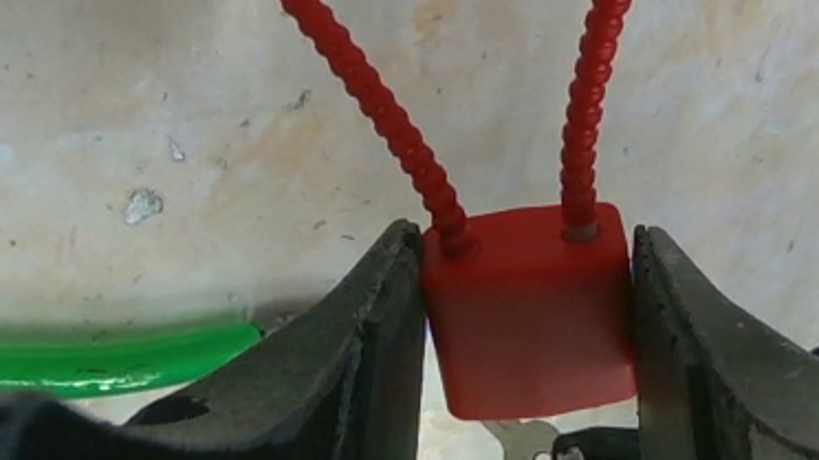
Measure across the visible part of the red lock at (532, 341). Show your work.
Real span ≈ 3.5 cm
Endpoints: (520, 210), (539, 416)
Span in pixels = √((539 − 520)² + (416 − 210)²) = 207 px
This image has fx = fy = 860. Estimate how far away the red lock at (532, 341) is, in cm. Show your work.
Distance from the camera = focal length × real span ÷ span in pixels = 860 × 3.5 ÷ 207 = 14.5 cm
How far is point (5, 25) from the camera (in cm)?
16.2
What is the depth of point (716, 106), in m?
0.330
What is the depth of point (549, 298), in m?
0.133
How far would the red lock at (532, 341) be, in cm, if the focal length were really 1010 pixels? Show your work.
Distance from the camera = focal length × real span ÷ span in pixels = 1010 × 3.5 ÷ 207 = 17.1 cm
